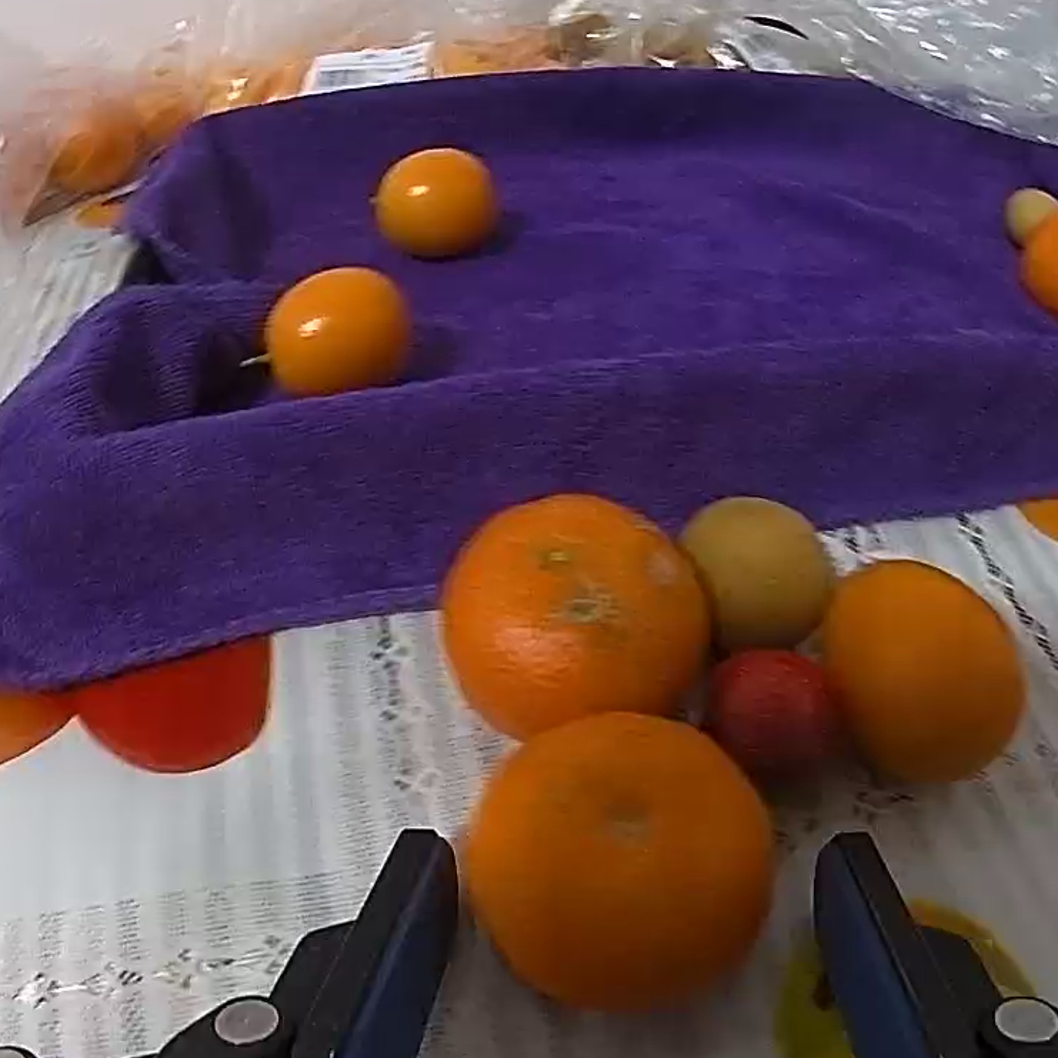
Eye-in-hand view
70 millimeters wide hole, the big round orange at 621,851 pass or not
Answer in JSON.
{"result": true}
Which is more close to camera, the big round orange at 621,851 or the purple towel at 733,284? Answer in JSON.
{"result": "big round orange"}
